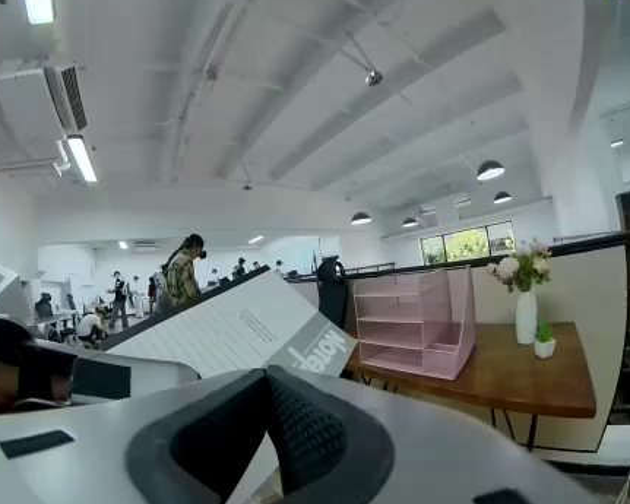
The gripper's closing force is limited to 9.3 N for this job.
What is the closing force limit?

The closing force limit is 9.3 N.

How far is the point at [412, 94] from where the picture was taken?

about 316 centimeters

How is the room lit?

Brightly, with ceiling lights and daylight

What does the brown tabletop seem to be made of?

It seems to be made of wood.

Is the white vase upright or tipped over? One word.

Upright

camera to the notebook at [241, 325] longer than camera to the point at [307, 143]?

no

